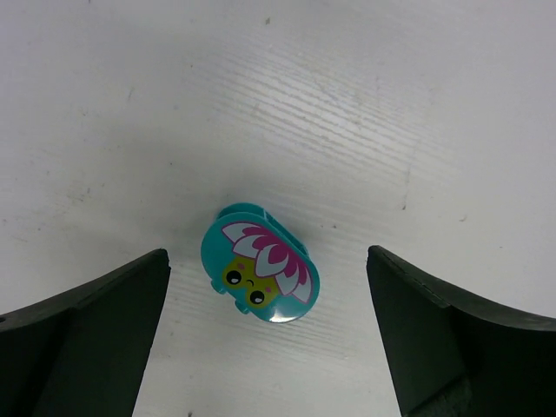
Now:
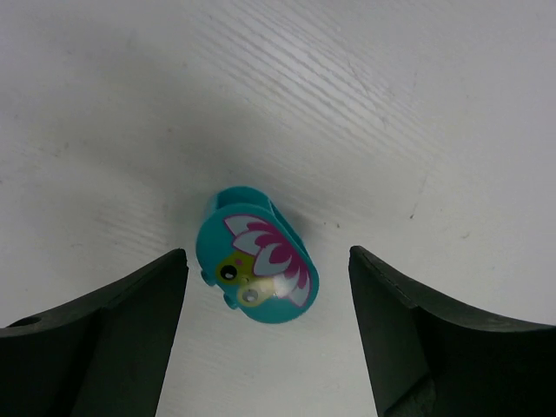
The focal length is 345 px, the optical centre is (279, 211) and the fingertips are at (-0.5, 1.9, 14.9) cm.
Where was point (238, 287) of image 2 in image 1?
[245, 291]
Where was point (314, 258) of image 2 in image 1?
[314, 257]
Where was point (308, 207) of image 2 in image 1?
[304, 213]
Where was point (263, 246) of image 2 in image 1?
[261, 248]
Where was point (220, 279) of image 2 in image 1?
[227, 285]
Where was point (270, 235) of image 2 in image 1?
[265, 238]
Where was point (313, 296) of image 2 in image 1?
[316, 290]
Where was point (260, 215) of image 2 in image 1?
[254, 221]
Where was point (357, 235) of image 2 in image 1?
[355, 233]
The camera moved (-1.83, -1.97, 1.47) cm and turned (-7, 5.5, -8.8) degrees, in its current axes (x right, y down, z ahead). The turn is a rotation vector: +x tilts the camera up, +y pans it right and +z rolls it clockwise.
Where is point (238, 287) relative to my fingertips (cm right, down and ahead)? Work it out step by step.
In image 1: (245, 291)
Lens distortion: small
Corrected for the turn = (245, 291) rotated by (7, -5.5, 8.8) degrees = (204, 240)
Shift in y = 240 - 287 = -47 px
Pixels from centre = 240 - 211 = 29 px
Depth = (focal length * move down - pixels from centre * move ahead) / shift = (345 * (-1.97) - 29 * 1.47) / (-47) = (-679.65 - 42.63) / (-47) = -722.28 / (-47) = 15.4 cm
Right of the camera = (x - centre x) * depth / focal length = (238 - 279) * 15.4 / 345 = -1.8 cm
Down from the camera = (y - centre y) * depth / focal length = (287 - 211) * 15.4 / 345 = 3.4 cm
From the fingertips = (right, down, depth) - fingertips = (-1.8, 3.4, 15.4) - (-0.5, 1.9, 14.9) = (-1.3, 1.5, 0.5) cm
Between the fingers? maybe
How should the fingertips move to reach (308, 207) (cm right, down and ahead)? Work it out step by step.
In image 1: (304, 213)
Lens distortion: small
Corrected for the turn = (304, 213) rotated by (7, -5.5, 8.8) degrees = (274, 172)
Shift in y = 172 - 207 = -35 px
Pixels from centre = 172 - 211 = -39 px
Depth = (focal length * move down - pixels from centre * move ahead) / shift = (345 * (-1.97) - (-39) * 1.47) / (-35) = (-679.65 - (-57.33)) / (-35) = -622.32 / (-35) = 17.8 cm
Right of the camera = (x - centre x) * depth / focal length = (308 - 279) * 17.8 / 345 = 1.5 cm
Down from the camera = (y - centre y) * depth / focal length = (207 - 211) * 17.8 / 345 = -0.2 cm
From the fingertips = (right, down, depth) - fingertips = (1.5, -0.2, 17.8) - (-0.5, 1.9, 14.9) = (2.0, -2.1, 2.9) cm
Between the fingers? no
